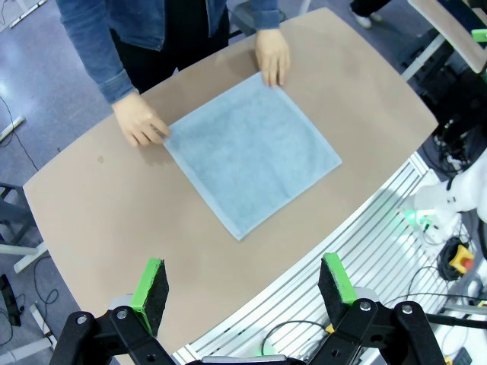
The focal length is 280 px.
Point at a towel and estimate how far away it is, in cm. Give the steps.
Pixel: (247, 148)
Edges: (212, 100), (289, 202)
Apparent size = √((289 − 212)² + (202 − 100)²) = 128 px
Real size ≈ 33.6 cm
Depth = focal length × real size / apparent size = 280 × 33.6 / 128 = 73.5 cm
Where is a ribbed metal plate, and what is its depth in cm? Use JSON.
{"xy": [381, 251], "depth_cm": 78.7}
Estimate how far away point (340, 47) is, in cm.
81.1
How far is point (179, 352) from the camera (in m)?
0.668
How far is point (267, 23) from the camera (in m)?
0.650
